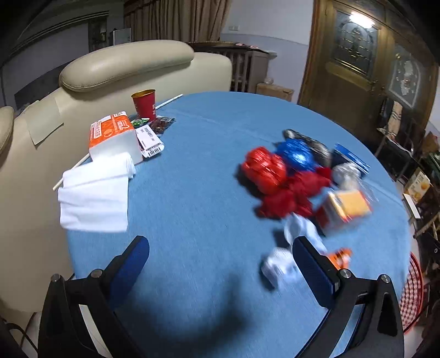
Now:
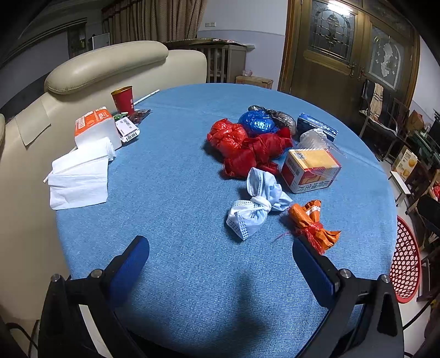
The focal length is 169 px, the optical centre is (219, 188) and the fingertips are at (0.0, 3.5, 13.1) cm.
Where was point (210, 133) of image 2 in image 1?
[246, 162]
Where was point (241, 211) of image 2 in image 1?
[280, 265]
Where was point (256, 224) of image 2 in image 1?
[293, 279]
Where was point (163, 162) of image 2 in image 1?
[191, 188]
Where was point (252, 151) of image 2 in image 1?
[293, 192]
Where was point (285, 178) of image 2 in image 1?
[319, 220]
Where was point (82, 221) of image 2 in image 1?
[97, 250]
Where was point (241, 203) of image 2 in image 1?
[280, 253]
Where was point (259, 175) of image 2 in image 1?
[299, 223]
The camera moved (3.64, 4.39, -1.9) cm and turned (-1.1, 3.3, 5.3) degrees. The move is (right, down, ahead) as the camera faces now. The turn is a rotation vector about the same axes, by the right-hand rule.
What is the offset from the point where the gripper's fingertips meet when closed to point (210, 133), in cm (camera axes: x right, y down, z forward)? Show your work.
In image 1: (246, 162)
Lens distortion: small
With the camera's turn undone = (246, 162) rotated by (1.1, -3.3, -5.3) degrees = (234, 157)
Parallax in x = 234 - 210 = 24 px
Pixels from centre = 234 - 219 = 15 px
Depth = (focal length × move right - pixels from centre × move ahead) / parallax = (169 × 3.64 - 15 × (-1.9)) / 24 = (615.16 - (-28.5)) / 24 = 643.66 / 24 = 26.8 cm
Right of the camera ≈ -1.4 cm
Down from the camera ≈ -9.2 cm
Offset = (right, down, depth) - fingertips = (-1.4, -9.2, 26.8) - (0.0, 3.5, 13.1) = (-1.4, -12.7, 13.7) cm
Would the fingertips close on that exact spot? no
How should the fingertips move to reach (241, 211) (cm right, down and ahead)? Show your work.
In image 1: (280, 265)
Lens distortion: too large to triangulate
Depth by eye ≈ 17.0 cm
Right of the camera = (x - centre x) × depth / focal length = (241 - 219) × 17.0 / 169 = 2.2 cm
Down from the camera = (y - centre y) × depth / focal length = (211 - 188) × 17.0 / 169 = 2.3 cm
Offset = (right, down, depth) - fingertips = (2.2, 2.3, 17.0) - (0.0, 3.5, 13.1) = (2.2, -1.2, 3.9) cm
Would the fingertips close on that exact spot? no
